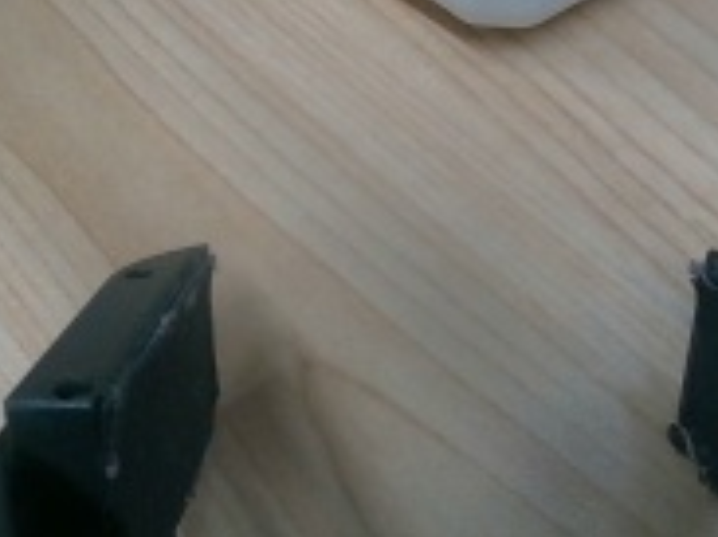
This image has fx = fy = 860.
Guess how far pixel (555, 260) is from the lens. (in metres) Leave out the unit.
0.119
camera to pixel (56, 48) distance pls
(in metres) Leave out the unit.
0.140
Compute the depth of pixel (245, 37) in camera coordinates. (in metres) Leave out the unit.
0.141
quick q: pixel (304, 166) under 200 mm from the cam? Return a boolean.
true
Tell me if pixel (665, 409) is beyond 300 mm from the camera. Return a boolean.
false
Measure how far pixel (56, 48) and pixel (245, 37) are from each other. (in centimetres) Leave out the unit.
3.1
